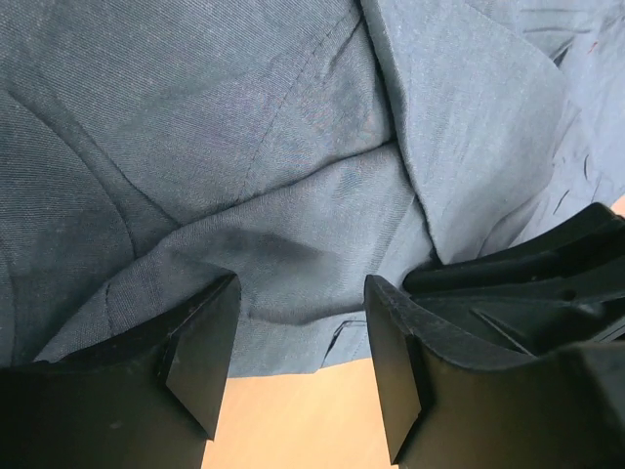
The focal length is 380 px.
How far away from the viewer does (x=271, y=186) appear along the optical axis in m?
0.136

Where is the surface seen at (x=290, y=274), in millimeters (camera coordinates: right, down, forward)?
(-10, 14, 160)

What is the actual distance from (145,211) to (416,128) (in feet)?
0.362

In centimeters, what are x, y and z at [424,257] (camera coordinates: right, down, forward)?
(6.5, 1.0, 22.8)

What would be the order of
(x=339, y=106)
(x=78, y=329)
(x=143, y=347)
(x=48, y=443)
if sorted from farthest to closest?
(x=339, y=106), (x=78, y=329), (x=143, y=347), (x=48, y=443)

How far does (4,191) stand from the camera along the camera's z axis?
9.0cm

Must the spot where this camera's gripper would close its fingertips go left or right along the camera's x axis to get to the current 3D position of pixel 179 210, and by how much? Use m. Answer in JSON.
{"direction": "left", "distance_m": 0.037}

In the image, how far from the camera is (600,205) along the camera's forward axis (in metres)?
0.214

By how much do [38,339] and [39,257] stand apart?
0.027 metres

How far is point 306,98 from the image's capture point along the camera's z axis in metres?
0.130

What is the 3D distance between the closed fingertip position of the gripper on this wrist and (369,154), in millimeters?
60

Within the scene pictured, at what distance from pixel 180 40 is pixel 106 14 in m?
0.017

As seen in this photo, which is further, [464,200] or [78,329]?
[464,200]

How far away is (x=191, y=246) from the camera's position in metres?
0.125

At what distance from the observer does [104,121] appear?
96 mm

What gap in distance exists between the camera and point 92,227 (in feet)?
0.352

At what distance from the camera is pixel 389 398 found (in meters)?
0.104

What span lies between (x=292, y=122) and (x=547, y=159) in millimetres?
208

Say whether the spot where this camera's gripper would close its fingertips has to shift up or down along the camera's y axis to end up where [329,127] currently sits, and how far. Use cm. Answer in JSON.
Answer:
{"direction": "up", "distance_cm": 5.8}

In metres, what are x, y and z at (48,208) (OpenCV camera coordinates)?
(-0.069, -0.008, 0.097)

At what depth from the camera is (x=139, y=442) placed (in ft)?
0.229

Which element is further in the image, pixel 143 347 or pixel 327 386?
pixel 327 386

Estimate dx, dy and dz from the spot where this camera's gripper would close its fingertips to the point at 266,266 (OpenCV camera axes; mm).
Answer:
(-13, -6, 1)

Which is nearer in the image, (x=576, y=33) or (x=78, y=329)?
(x=78, y=329)

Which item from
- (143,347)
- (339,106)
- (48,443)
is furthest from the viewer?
(339,106)

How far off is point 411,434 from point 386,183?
11.0 centimetres

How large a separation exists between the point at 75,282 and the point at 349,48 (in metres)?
0.116
